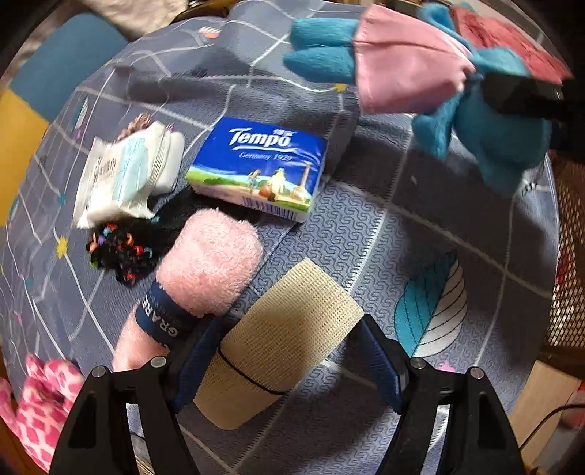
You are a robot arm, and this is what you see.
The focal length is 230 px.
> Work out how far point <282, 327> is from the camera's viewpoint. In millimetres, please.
~97 mm
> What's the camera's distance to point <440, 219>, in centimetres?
~11.4 cm
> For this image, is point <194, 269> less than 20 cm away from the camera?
yes
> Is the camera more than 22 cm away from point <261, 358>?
no
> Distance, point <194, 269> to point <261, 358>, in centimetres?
~5.1 cm
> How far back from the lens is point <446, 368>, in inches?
~3.7 in
